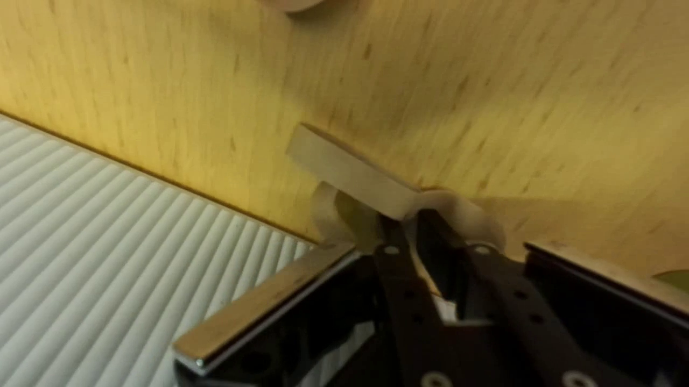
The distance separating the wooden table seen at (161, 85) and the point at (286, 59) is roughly 2 inches.
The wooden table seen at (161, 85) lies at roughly 6 inches from the camera.
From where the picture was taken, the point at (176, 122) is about 6 inches away.
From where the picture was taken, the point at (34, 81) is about 6 inches away.
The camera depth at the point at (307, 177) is 6 inches.
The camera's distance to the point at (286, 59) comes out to 5 inches.
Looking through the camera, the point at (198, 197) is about 7 inches away.
